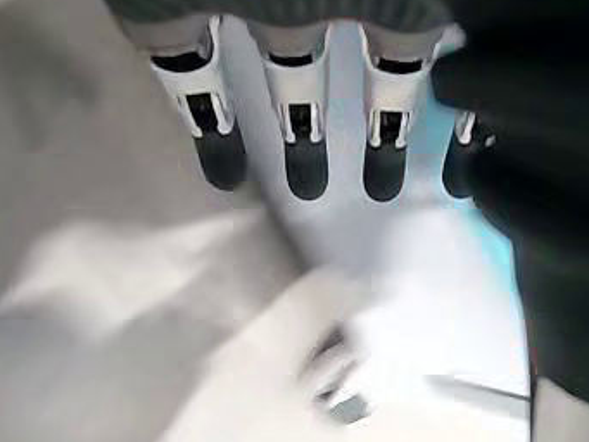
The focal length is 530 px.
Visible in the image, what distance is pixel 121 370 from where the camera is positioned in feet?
2.074

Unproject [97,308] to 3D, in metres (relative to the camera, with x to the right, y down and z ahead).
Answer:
(-0.228, 0.103, 0.632)

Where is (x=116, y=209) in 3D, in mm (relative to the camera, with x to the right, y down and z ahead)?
(-205, -8, 655)

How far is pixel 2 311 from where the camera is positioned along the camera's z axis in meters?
0.597

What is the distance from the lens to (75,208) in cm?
64.0

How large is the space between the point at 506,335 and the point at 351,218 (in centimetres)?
19.6

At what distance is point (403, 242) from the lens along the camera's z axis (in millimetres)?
478

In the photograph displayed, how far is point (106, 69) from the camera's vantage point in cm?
67.5

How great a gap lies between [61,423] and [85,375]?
0.060 m

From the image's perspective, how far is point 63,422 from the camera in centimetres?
60.2

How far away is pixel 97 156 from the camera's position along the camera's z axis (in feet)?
2.154

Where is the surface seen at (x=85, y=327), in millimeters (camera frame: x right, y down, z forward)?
(-241, 124, 624)

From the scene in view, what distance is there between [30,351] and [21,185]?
0.179m

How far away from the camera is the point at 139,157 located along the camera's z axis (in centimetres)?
67.4

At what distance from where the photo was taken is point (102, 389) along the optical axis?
622 millimetres
